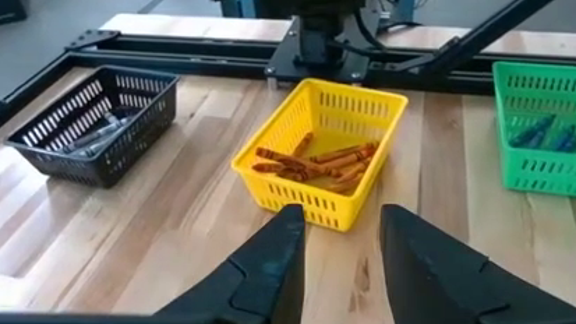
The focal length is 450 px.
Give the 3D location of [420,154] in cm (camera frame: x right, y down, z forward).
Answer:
(13.6, -0.8, 45.7)

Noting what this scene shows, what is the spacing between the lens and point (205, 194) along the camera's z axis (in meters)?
0.44

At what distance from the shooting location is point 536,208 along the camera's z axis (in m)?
0.39

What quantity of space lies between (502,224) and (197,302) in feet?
1.23

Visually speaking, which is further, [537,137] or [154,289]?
[537,137]

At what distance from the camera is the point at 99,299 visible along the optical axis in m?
0.36

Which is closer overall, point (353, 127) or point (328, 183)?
point (328, 183)

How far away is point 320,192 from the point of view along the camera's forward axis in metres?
0.35

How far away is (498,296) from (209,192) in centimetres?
39.5

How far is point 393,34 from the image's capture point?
64.3 cm

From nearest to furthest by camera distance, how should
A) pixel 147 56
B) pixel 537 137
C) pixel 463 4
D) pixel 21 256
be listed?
pixel 21 256 → pixel 537 137 → pixel 147 56 → pixel 463 4

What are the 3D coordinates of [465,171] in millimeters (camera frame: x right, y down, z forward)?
(173, 9, 434)

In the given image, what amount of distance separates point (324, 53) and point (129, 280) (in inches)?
13.05

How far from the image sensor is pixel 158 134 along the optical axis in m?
0.51

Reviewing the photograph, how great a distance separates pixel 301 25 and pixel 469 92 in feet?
0.71

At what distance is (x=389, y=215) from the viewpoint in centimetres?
9.6

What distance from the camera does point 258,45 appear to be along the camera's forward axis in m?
0.63

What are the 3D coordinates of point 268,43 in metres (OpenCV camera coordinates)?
(-0.027, -0.166, 0.633)

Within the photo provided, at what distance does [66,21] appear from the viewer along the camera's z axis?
3202 mm

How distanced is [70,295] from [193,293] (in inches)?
13.87

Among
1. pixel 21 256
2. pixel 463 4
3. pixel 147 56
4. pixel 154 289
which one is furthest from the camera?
pixel 463 4

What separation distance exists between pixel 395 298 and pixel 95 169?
0.39 metres
